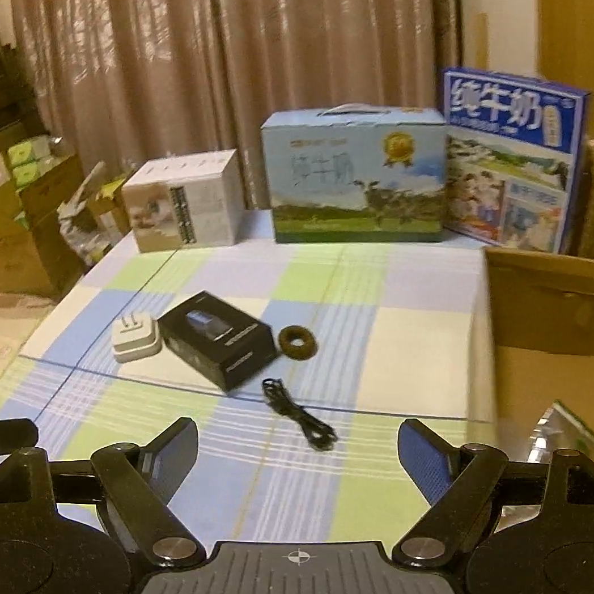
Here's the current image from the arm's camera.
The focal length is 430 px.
If only a small saucer is free to put one down on, which would fit on it less easily, the black shaver box @ (225, 343) or the tape roll @ (297, 343)?
(A) the black shaver box
(B) the tape roll
A
Suppose the length of the black shaver box @ (225, 343) minus the length of the tape roll @ (297, 343) came out below zero. Must something have gone wrong?
(A) yes
(B) no
A
